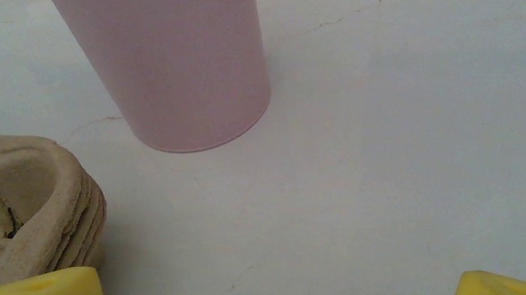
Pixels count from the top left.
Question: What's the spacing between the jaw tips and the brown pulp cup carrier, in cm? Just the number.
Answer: 9.7

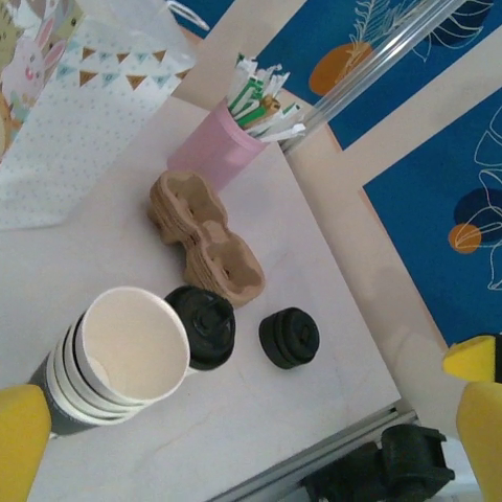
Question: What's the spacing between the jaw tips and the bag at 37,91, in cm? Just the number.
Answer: 30.4

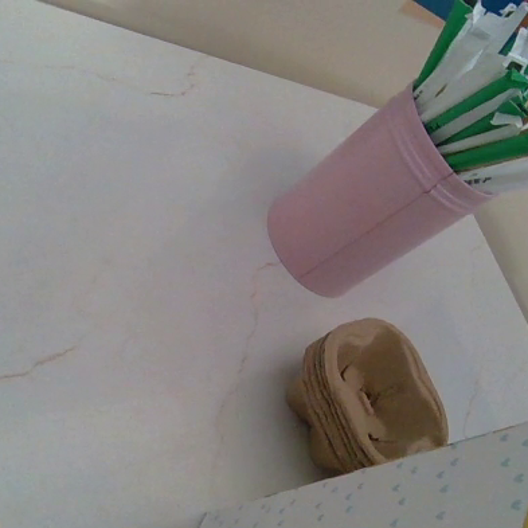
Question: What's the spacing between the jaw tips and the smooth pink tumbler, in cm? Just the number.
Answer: 31.8

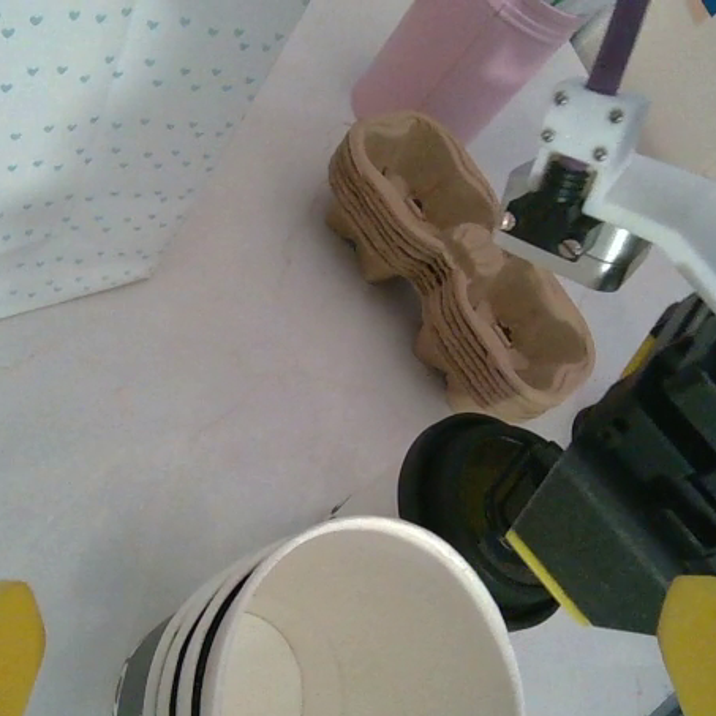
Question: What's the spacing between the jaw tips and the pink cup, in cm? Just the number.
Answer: 43.3

